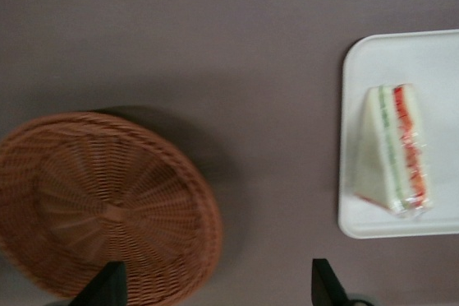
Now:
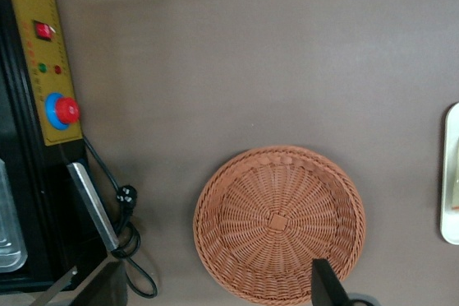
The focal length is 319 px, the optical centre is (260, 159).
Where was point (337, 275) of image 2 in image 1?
[190, 282]
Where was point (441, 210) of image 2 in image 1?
[339, 196]
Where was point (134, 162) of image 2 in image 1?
out of view
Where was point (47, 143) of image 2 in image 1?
out of view
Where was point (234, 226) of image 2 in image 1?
[59, 217]
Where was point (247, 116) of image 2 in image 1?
[42, 64]
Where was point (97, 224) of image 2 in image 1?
out of view
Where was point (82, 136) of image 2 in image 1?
out of view
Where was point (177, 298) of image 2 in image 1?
[18, 296]
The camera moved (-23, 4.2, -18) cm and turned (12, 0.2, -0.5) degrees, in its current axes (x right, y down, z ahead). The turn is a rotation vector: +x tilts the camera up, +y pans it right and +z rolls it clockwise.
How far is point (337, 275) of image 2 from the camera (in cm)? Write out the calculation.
Same point in image 1: (190, 282)
Lens distortion: small
Without the rotation = (190, 282) rotated by (-12, -0.2, 0.5) degrees = (179, 366)
Parallax in x = 179 − 337 = -158 px
Pixels from centre = 179 − 260 = -81 px
Depth = (focal length × move right − pixels from centre × move ahead) / parallax = (319 × (-23) − (-81) × (-18)) / (-158) = (-7337 − 1458) / (-158) = -8795 / (-158) = 55.7 cm
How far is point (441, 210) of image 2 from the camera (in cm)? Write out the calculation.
Same point in image 1: (339, 196)
Lens distortion: small
Without the rotation = (339, 196) rotated by (-12, -0.2, 0.5) degrees = (341, 267)
Parallax in x = 341 − 441 = -100 px
Pixels from centre = 341 − 260 = 81 px
Depth = (focal length × move right − pixels from centre × move ahead) / parallax = (319 × (-23) − 81 × (-18)) / (-100) = (-7337 − (-1458)) / (-100) = -5879 / (-100) = 58.8 cm
